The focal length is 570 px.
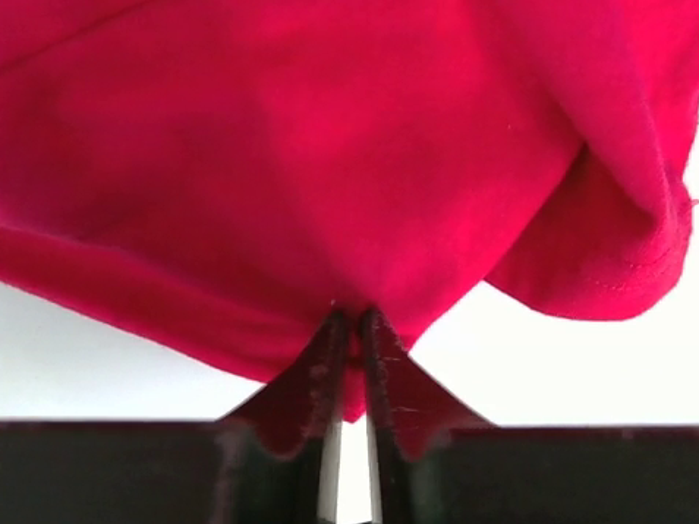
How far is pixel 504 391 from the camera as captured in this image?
0.577 ft

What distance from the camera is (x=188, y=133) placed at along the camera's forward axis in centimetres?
11.5

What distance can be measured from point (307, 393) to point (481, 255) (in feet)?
0.206

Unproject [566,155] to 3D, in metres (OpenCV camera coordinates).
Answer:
(0.048, -0.023, 0.125)

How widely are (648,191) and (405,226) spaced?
0.052 metres

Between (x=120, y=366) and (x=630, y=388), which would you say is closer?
(x=120, y=366)

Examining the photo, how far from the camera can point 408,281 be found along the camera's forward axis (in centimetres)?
13.5

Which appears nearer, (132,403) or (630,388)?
(132,403)

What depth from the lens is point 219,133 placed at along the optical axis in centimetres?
11.5

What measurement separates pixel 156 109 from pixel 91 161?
0.73 inches

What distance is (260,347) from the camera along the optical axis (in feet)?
0.476

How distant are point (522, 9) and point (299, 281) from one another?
2.89 inches

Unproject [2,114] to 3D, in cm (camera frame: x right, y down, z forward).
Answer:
(-6.8, -2.9, 11.2)

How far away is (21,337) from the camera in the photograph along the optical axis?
142mm

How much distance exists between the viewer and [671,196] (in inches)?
5.03

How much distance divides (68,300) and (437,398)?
91 mm

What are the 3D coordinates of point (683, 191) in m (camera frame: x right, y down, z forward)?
(0.079, -0.017, 0.133)

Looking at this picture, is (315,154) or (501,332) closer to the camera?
(315,154)

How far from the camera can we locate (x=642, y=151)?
0.379ft

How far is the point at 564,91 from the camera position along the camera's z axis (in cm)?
11.4

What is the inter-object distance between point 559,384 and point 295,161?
0.113 metres

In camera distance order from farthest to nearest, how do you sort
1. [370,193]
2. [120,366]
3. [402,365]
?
[120,366] > [370,193] > [402,365]

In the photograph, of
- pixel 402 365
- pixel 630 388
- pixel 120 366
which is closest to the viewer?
pixel 402 365
